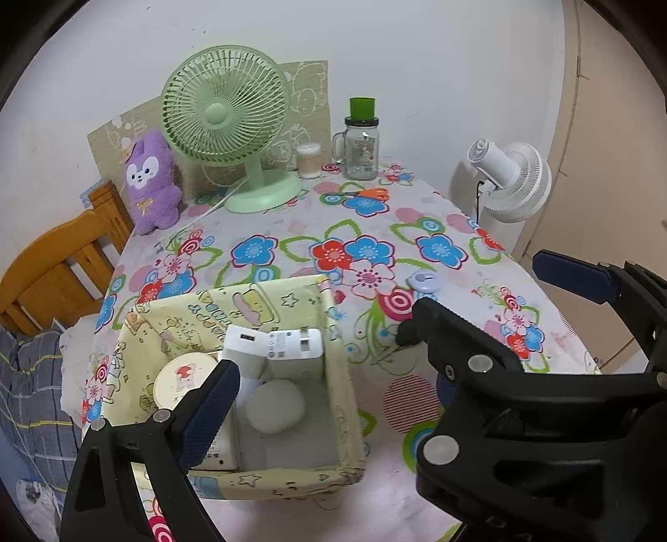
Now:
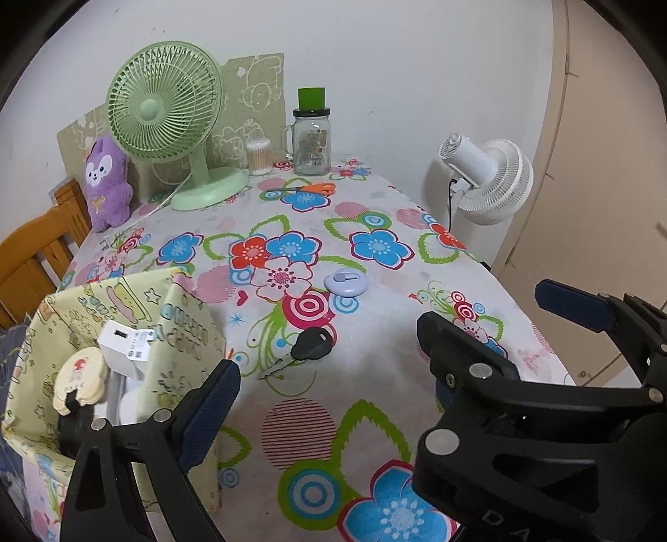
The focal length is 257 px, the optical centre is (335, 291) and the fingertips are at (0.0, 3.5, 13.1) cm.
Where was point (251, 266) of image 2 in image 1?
[338, 268]
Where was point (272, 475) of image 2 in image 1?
[396, 440]
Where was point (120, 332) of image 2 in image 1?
[245, 335]
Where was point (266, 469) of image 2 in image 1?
[391, 436]
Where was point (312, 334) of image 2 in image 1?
[409, 325]
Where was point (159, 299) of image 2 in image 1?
[296, 302]
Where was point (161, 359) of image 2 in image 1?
[343, 354]
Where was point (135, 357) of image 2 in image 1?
[278, 357]
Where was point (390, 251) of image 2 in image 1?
[450, 254]
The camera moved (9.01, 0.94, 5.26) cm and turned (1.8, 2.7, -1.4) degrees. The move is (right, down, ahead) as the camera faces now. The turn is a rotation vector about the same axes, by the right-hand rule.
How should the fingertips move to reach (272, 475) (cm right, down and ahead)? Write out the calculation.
Match in image 1: (396, 440)
Lens distortion: too large to triangulate
Depth ≈ 14.9 cm
Right of the camera ≈ -4.6 cm
Down from the camera ≈ 13.5 cm
Offset = (right, down, depth) - fingertips = (-4.6, 13.5, 14.9) - (0.0, 3.5, 13.1) = (-4.6, 10.0, 1.8) cm
Between the fingers? no
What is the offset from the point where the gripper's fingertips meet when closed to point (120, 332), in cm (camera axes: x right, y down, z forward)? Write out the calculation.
Match in image 1: (245, 335)
Lens distortion: too large to triangulate
Depth ≈ 15.5 cm
Right of the camera ≈ -17.9 cm
Down from the camera ≈ 3.4 cm
Offset = (right, down, depth) - fingertips = (-17.9, 3.4, 15.5) - (0.0, 3.5, 13.1) = (-17.9, -0.1, 2.4) cm
Between the fingers? no
